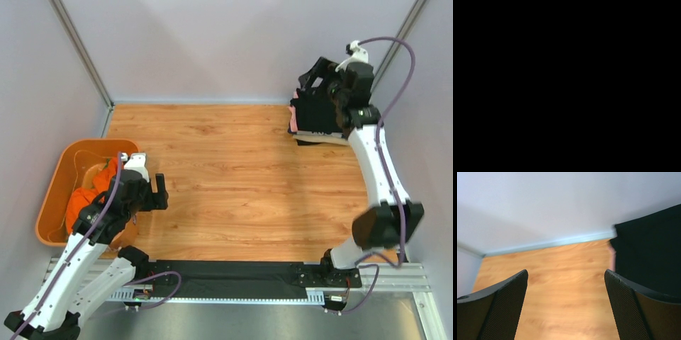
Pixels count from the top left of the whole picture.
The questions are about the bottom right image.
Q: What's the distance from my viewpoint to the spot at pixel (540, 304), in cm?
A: around 55.2 centimetres
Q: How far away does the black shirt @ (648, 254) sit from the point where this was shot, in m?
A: around 0.350 metres
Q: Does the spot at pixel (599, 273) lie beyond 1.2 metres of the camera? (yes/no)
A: no
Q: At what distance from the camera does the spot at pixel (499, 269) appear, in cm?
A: around 74.6 centimetres
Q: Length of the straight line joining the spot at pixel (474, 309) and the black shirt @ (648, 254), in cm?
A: around 38.3 centimetres
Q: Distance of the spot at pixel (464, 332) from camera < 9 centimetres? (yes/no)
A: yes
